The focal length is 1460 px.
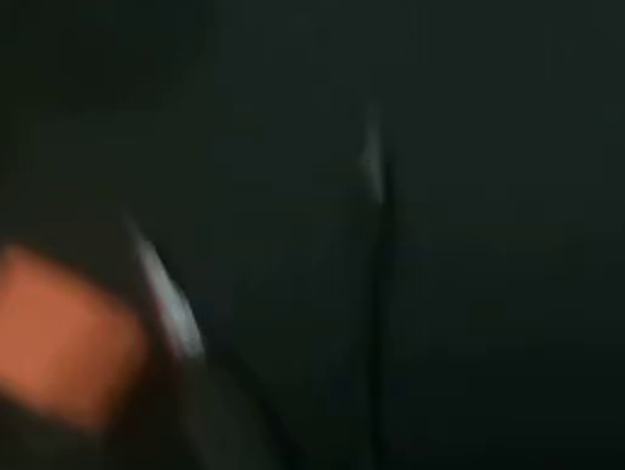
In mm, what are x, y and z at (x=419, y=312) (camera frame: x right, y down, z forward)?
(33, 24, 448)

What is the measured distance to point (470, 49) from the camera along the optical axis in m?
0.475

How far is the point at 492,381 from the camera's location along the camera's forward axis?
43.4 cm

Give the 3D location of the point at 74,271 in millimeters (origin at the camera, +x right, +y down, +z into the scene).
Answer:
(-77, 12, 487)

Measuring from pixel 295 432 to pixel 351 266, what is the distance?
5.4 cm

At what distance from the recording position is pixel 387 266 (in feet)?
1.497

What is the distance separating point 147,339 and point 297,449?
6.4cm

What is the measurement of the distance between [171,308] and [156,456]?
1.84 inches

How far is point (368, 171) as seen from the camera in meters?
0.469

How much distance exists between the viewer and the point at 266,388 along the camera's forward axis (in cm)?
45.4

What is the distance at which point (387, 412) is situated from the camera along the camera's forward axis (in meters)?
0.440

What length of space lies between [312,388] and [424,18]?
0.129 meters

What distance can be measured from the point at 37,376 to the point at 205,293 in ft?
0.186

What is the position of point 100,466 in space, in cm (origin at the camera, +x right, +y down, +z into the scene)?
(-6.5, 7.1, 46.3)

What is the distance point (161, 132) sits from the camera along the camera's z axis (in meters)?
0.496

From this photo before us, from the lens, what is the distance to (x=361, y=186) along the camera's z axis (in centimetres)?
46.8

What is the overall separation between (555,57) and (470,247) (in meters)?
0.069

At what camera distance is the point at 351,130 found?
476 mm
